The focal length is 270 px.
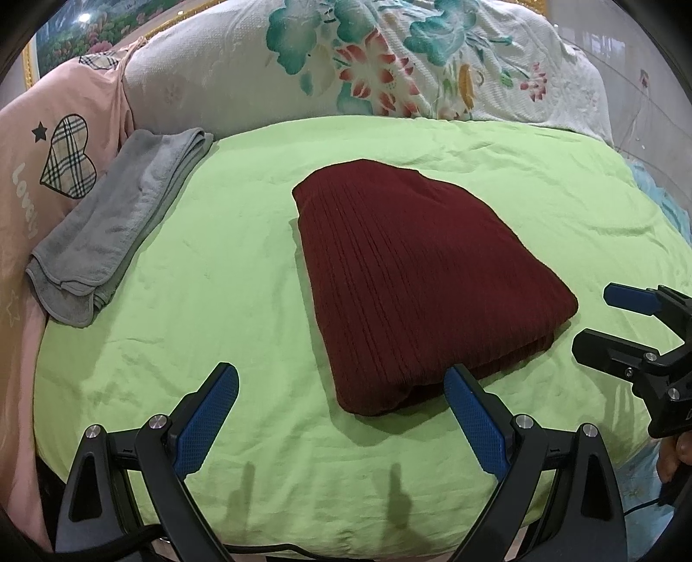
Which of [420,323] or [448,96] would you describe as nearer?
[420,323]

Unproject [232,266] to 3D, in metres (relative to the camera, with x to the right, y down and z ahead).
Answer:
(-0.130, -0.029, 0.302)

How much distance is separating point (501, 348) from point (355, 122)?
1.738 feet

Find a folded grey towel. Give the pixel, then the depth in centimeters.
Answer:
(116,228), 32.3 centimeters

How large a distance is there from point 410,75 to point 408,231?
49.2 centimetres

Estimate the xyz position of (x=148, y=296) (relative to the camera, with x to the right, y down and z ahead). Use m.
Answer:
(-0.251, 0.008, 0.287)

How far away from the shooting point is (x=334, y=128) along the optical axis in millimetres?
486

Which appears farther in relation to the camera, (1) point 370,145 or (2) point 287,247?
(1) point 370,145

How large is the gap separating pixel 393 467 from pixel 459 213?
248 mm

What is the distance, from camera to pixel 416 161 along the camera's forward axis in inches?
16.37

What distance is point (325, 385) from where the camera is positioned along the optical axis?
0.672 ft

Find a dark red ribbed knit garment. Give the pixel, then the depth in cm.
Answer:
(414,276), 18.6 cm

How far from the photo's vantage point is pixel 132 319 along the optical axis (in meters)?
0.264

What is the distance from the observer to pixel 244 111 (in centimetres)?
48.7

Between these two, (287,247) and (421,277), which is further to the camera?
(287,247)

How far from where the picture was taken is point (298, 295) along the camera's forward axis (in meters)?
0.266

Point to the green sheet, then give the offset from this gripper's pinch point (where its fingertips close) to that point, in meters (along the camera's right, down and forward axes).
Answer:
(225,268), offset (-0.138, -0.061, 0.170)

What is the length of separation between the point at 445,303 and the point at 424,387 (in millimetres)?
63

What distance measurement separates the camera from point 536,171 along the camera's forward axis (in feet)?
1.215

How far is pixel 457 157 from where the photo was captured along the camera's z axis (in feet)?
1.376

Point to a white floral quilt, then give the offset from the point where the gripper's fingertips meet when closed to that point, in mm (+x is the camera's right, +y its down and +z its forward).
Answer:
(389, 65), offset (106, -520, 285)
